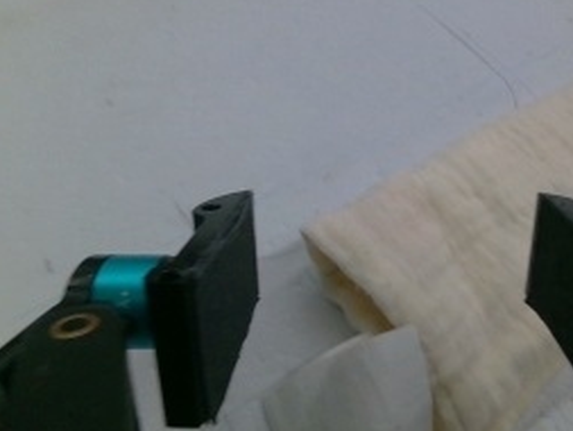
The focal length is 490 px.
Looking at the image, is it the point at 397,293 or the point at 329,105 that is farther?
the point at 329,105

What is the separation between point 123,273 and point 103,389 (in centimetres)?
2.6

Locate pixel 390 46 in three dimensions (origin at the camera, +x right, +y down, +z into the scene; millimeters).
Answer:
(48, -77, 218)

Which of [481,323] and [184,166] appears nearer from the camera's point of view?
[481,323]

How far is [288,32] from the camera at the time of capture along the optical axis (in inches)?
8.86

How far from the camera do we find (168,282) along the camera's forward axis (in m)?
0.074

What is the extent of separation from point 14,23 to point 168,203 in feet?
0.419

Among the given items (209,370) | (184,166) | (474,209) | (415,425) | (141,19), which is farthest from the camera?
(141,19)

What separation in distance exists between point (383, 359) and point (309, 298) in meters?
0.044

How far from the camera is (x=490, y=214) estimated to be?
14.7 centimetres

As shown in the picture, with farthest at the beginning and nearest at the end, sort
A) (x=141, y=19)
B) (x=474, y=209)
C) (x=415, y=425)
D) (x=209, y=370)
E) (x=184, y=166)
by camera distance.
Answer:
(x=141, y=19) → (x=184, y=166) → (x=474, y=209) → (x=415, y=425) → (x=209, y=370)

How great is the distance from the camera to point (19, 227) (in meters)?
0.174

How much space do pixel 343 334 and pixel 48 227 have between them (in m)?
0.104

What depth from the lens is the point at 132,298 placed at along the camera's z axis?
0.078 metres

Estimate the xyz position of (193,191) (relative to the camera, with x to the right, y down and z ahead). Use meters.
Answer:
(-0.032, -0.009, 0.179)

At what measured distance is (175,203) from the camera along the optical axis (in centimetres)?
17.7

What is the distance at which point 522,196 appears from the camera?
15.0 cm

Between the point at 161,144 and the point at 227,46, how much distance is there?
6.0 cm

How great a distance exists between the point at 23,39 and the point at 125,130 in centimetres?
7.6

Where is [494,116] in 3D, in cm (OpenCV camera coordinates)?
(8.6, -4.1, 19.3)

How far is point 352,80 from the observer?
0.678 feet

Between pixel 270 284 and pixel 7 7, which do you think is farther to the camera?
pixel 7 7

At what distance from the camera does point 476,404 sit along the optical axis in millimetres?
118
